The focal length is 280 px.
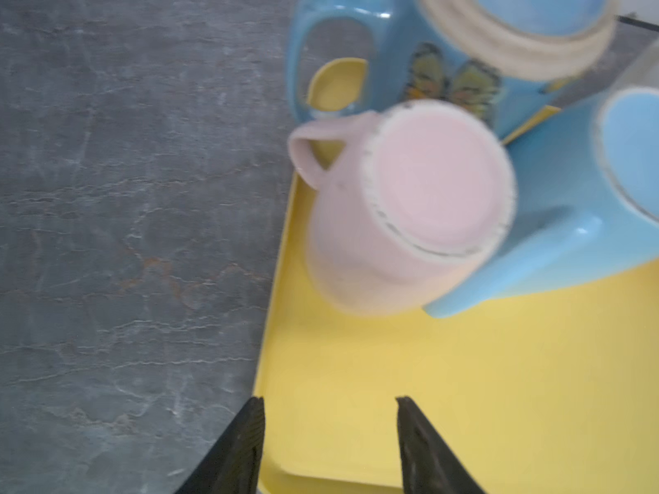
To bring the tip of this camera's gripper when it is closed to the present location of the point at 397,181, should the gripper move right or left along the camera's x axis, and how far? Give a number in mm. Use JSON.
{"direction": "right", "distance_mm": 21}

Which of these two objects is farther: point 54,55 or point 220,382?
point 54,55

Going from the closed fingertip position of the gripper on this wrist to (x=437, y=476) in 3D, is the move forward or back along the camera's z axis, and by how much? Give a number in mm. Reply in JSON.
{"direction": "back", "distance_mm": 33}

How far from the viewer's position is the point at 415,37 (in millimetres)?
102

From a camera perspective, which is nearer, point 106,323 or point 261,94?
point 106,323

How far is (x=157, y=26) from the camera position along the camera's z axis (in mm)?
212

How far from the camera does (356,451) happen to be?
16.0 centimetres

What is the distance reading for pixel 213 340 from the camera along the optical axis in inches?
6.54

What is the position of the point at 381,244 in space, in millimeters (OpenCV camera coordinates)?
(16, -1, 87)

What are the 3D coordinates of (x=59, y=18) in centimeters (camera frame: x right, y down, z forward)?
(-19.5, -15.5, 20.4)

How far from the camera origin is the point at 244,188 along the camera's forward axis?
0.625ft

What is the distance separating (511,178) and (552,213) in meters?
0.03

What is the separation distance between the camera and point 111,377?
156 millimetres

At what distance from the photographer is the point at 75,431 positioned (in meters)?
0.15

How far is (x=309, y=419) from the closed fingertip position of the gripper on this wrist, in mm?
81

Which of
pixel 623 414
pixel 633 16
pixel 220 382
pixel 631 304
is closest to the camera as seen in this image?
pixel 220 382

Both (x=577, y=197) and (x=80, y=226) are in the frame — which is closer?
(x=577, y=197)

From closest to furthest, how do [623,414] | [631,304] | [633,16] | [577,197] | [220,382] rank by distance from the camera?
1. [577,197]
2. [220,382]
3. [623,414]
4. [631,304]
5. [633,16]

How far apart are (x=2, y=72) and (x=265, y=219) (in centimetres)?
20.0

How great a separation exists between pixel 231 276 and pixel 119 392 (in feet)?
0.28

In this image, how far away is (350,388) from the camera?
0.17 m

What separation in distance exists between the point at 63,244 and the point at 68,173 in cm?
4.4

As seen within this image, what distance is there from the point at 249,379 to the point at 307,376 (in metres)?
0.03

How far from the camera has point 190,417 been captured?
155 millimetres

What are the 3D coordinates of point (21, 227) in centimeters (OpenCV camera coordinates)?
(-18.7, -1.1, 16.9)

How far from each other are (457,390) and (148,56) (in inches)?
12.05

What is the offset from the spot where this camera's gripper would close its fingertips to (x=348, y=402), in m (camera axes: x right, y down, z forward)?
(0.012, 0.036, 0.072)
